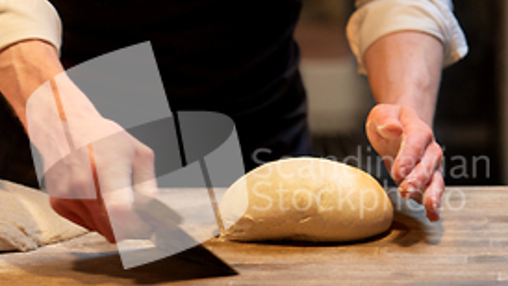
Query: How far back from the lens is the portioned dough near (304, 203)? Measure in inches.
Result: Approximately 43.2 inches.
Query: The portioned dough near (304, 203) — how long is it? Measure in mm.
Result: Approximately 160 millimeters.
